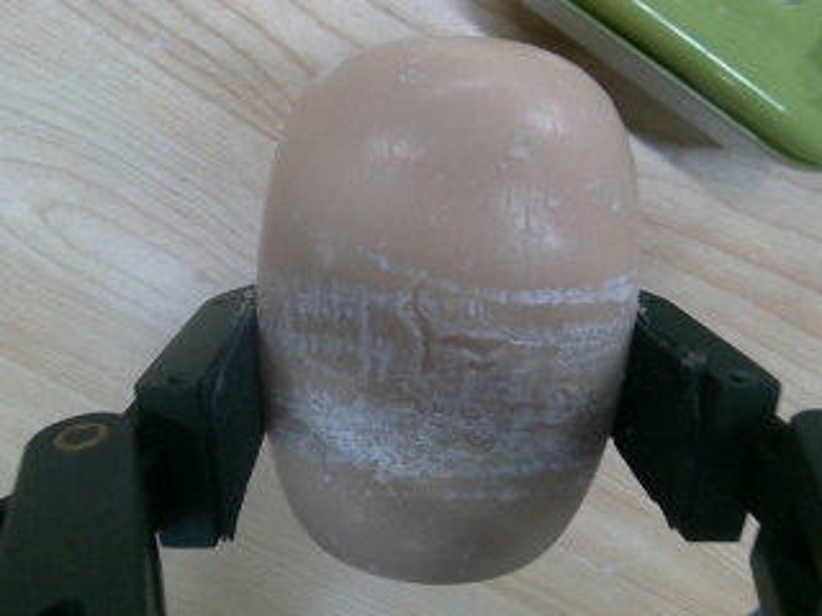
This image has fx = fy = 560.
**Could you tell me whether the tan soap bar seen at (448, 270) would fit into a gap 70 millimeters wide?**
Yes

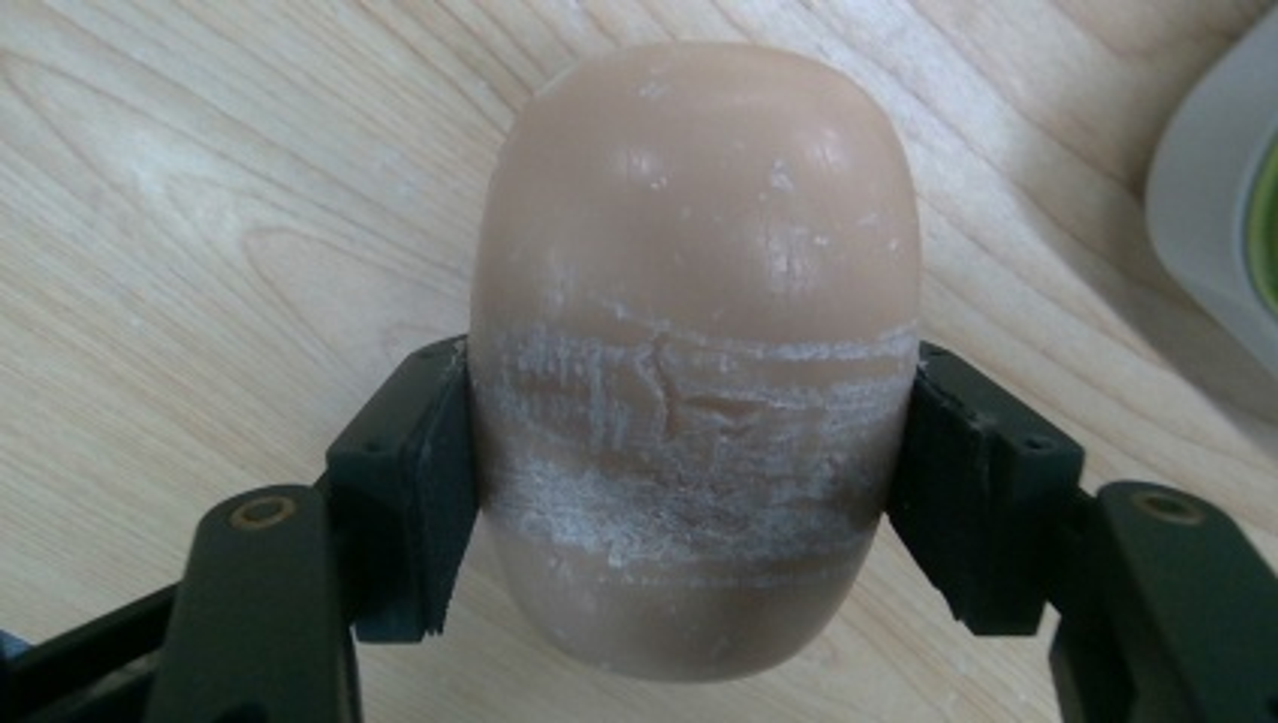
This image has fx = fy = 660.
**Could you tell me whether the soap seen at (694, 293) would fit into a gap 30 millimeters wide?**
No

